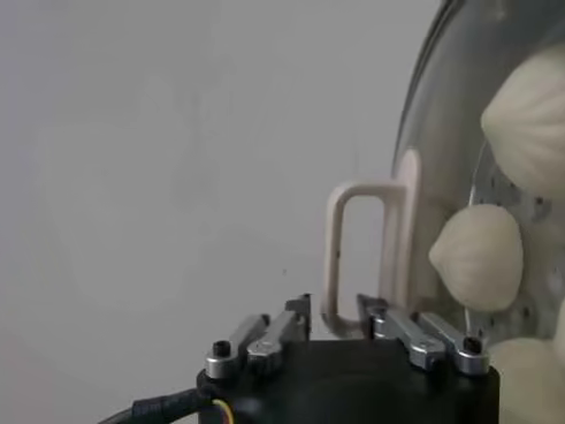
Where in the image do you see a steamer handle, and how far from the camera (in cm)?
(369, 254), 51.5 cm

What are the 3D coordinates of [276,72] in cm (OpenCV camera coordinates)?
(-0.7, -18.7, 51.0)

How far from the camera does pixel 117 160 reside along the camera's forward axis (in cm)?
54.1

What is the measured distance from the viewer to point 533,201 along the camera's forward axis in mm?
226

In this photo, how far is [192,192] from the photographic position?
533 mm

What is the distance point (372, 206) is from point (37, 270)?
48.2 cm

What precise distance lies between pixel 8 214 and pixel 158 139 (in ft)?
0.788

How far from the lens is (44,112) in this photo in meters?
0.547

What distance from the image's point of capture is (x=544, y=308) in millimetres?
213

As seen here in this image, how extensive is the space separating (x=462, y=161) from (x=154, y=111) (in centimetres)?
40.9

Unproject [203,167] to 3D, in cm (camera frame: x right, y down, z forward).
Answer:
(-10.7, -6.0, 52.9)

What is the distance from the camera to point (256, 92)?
51.5cm

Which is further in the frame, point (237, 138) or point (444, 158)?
point (237, 138)

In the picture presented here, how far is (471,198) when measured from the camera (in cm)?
28.9

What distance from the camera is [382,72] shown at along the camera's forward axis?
0.497 metres

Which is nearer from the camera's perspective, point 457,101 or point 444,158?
point 457,101

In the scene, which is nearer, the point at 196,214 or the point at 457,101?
the point at 457,101

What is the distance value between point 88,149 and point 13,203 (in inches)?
5.25
